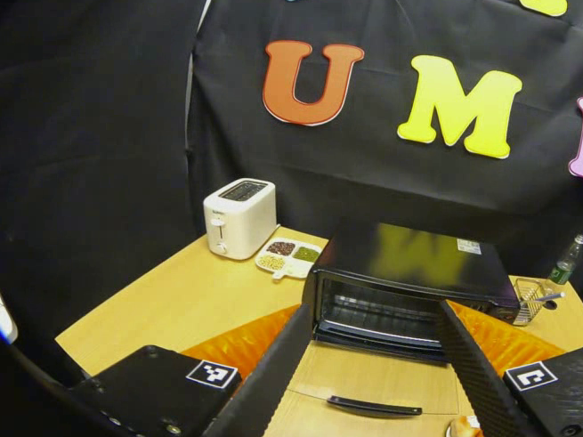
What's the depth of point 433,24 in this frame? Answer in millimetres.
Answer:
557mm.
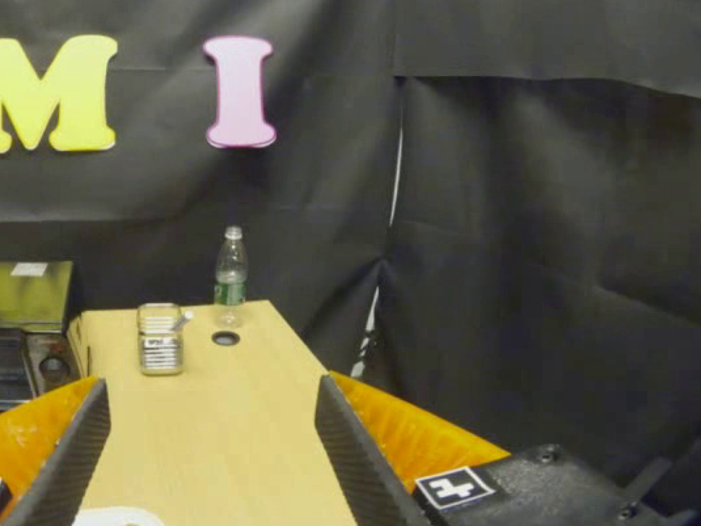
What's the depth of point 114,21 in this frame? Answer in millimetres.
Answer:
678mm.
